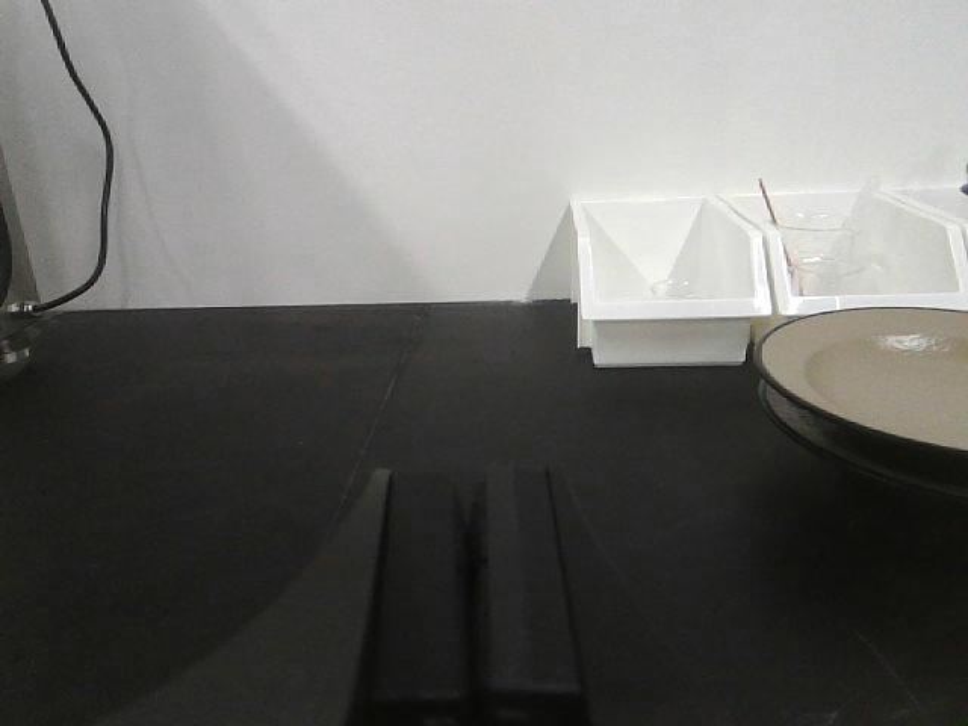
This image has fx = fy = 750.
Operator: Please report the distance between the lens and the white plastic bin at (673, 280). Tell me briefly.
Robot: The white plastic bin at (673, 280) sits about 0.834 metres away.
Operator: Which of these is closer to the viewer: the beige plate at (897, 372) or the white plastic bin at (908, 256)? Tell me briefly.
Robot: Going with the beige plate.
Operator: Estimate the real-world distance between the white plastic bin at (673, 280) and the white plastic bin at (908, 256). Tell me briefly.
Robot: That's roughly 0.225 metres.
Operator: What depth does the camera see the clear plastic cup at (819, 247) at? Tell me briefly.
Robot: I'd say 0.801 metres.
